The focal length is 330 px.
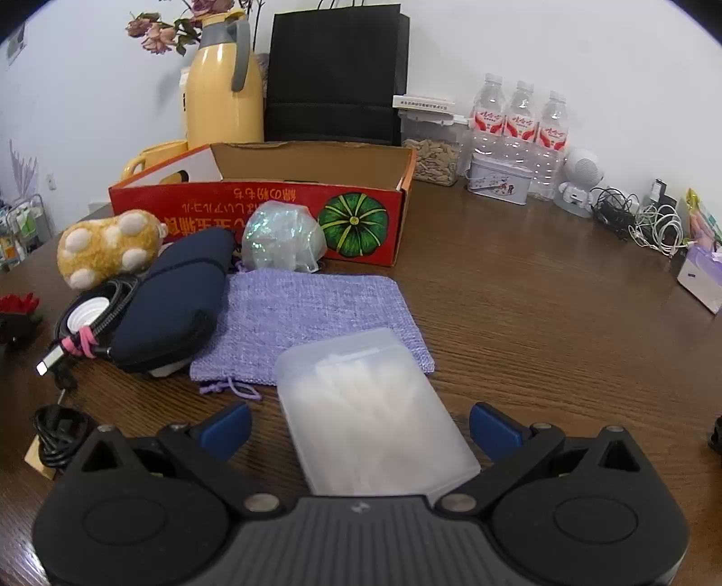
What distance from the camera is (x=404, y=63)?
48.0cm

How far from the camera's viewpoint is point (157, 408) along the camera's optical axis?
0.536ft

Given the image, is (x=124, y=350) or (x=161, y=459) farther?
(x=124, y=350)

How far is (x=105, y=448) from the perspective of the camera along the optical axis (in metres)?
0.066

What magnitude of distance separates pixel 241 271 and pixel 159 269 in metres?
0.062

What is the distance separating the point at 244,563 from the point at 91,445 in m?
0.059

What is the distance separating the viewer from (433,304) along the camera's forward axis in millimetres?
254

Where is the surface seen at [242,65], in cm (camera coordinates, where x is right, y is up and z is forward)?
(-17.7, 38.8, 36.5)

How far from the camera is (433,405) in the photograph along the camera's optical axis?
0.131 m

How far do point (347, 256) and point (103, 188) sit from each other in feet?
4.045

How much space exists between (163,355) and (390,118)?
20.60 inches

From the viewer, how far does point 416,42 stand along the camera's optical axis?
0.474m

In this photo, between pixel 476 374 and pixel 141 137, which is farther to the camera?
pixel 141 137

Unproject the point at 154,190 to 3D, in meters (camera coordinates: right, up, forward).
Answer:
(-0.207, 0.135, 0.269)

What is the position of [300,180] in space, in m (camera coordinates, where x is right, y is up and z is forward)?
(-0.094, 0.222, 0.473)

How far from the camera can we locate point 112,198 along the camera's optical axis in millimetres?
281

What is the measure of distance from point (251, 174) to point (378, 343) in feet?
1.466

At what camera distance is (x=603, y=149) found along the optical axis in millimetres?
480

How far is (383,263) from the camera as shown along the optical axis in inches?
11.36

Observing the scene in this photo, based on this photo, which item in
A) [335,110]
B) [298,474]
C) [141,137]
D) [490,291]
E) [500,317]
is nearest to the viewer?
[298,474]

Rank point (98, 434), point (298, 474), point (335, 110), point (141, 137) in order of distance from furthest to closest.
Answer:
point (141, 137) → point (335, 110) → point (298, 474) → point (98, 434)

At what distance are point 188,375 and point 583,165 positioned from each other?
675mm

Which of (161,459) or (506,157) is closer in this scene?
(161,459)
